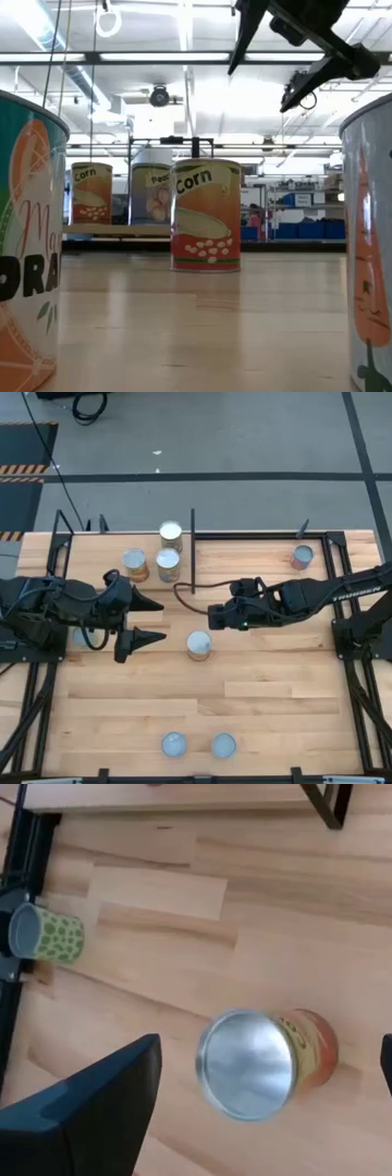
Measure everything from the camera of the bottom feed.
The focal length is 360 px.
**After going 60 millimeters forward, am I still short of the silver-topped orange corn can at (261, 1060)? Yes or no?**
Yes.

